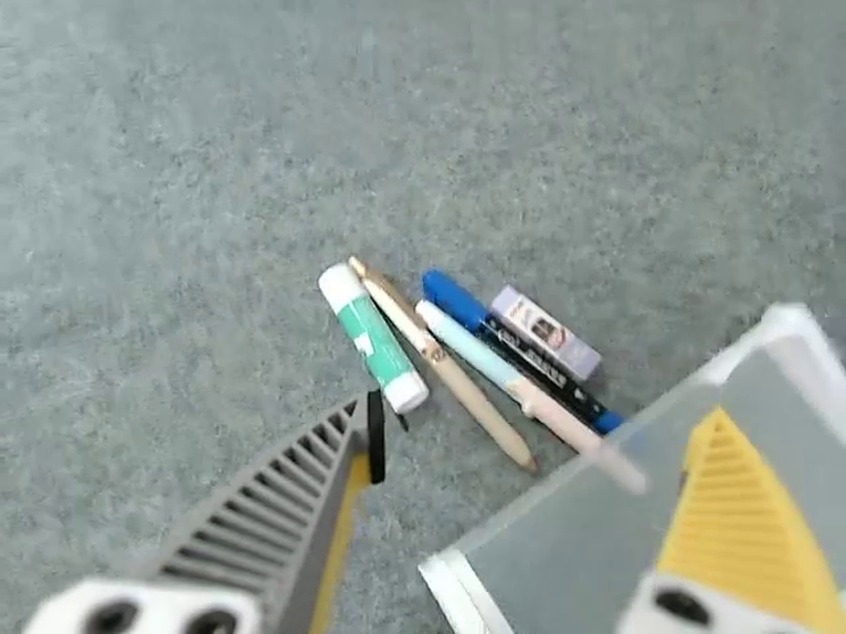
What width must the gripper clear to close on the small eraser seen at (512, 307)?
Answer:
Just about 0.7 inches.
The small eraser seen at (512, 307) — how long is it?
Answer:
My estimate is 2.5 inches.
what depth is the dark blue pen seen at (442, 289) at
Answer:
12.6 inches or so.
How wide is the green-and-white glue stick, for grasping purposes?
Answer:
About 0.7 inches across.
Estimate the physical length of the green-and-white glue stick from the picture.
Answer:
About 3.5 inches.
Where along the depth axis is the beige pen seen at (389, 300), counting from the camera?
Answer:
It's roughly 12.6 inches from the lens.
